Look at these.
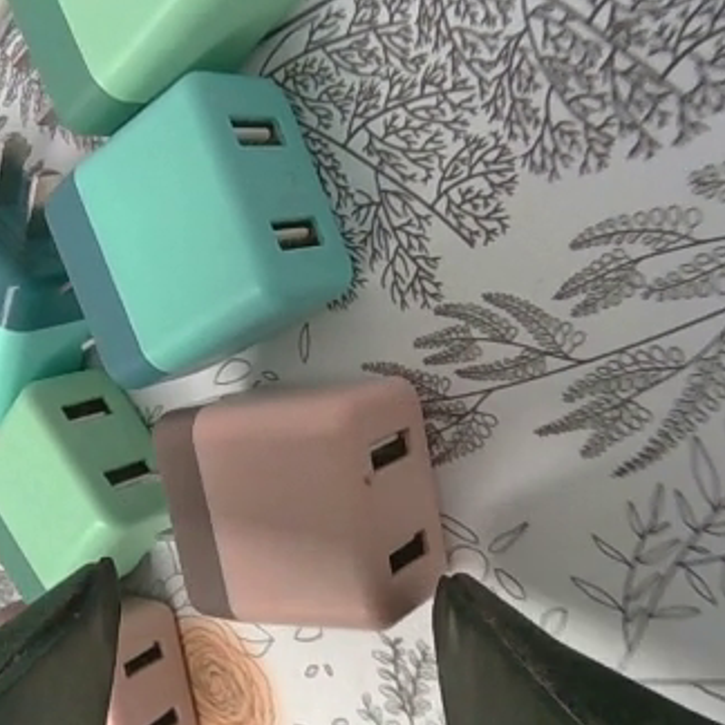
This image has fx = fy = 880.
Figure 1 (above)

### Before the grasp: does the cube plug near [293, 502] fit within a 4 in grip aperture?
yes

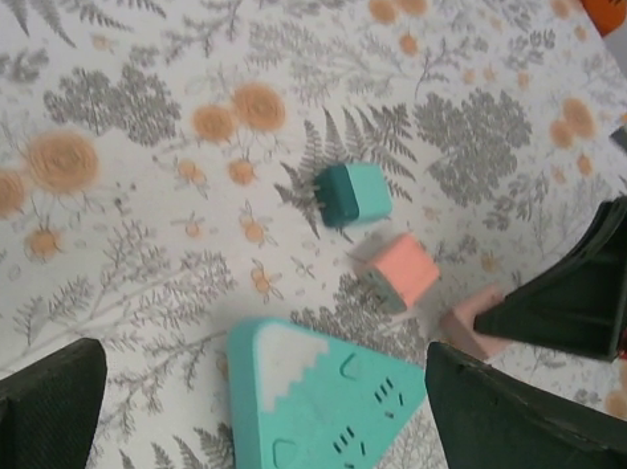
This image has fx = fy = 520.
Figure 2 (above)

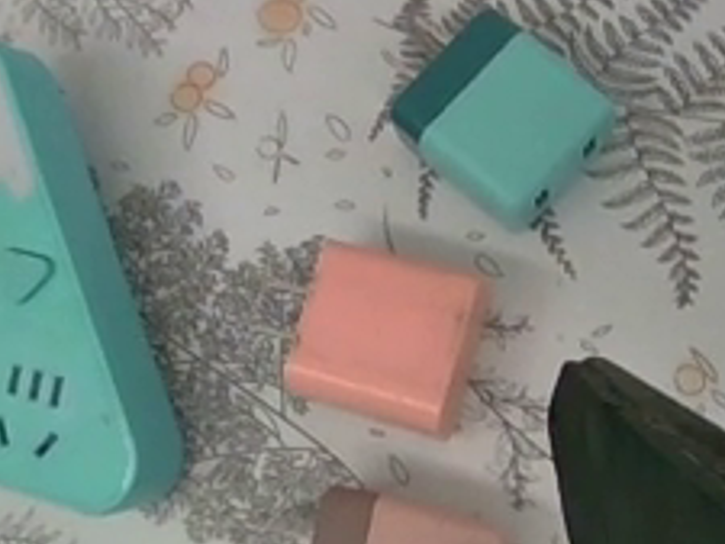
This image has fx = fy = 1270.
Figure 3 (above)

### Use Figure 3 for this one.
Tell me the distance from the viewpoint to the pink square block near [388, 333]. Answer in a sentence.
The camera is separated from the pink square block near [388, 333] by 12.4 in.

